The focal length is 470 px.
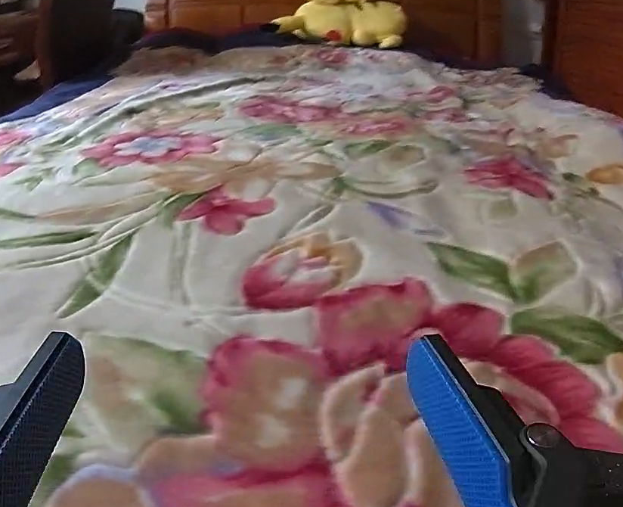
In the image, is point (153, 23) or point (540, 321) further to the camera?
point (153, 23)

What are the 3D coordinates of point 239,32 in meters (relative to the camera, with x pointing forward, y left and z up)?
(1.327, 0.211, 0.680)

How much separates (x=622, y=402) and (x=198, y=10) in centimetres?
167.8

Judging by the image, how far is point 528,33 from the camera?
4.916ft

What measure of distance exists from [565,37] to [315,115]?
3.000 ft

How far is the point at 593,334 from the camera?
28.8 cm

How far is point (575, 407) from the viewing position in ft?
0.788

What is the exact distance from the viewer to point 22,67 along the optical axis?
1.342 metres

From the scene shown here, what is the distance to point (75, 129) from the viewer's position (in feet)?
2.222

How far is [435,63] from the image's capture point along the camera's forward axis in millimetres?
1293

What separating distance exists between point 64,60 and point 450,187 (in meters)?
1.073

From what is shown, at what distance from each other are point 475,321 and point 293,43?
122.0 cm

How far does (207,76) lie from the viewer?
1079 millimetres

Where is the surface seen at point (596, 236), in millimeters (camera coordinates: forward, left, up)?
(402, -283, 10)

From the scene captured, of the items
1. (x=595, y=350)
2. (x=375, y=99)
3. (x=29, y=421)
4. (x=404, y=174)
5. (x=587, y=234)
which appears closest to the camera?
(x=29, y=421)

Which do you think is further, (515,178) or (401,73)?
(401,73)

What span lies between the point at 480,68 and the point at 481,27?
259mm

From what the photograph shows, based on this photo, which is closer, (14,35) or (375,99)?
(375,99)

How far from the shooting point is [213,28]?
1498 mm

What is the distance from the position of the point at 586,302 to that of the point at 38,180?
0.569 m

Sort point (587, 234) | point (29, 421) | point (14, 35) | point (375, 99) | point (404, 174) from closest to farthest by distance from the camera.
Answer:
point (29, 421), point (587, 234), point (404, 174), point (375, 99), point (14, 35)

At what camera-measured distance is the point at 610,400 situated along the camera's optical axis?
235 mm

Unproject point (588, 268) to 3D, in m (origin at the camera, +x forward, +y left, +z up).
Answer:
(0.354, -0.240, -0.017)
